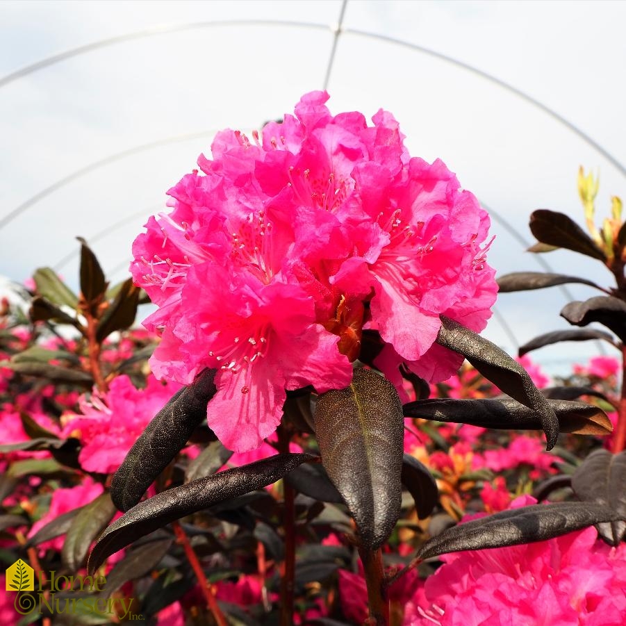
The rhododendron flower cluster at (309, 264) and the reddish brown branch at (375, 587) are 0.100 m apart.
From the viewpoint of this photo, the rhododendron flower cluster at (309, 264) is 0.264 m away.
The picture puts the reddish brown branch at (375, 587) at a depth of 0.284 m.
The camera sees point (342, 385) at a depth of 0.265 m.
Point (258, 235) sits 0.270 m from the camera.
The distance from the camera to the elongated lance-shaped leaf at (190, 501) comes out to 0.266 m.
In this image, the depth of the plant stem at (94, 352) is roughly 0.484 m.
